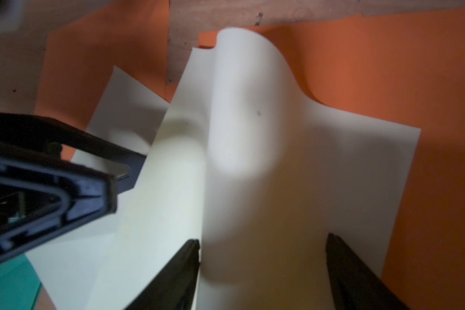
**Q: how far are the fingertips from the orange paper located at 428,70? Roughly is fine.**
12 cm

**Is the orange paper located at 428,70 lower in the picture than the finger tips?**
no

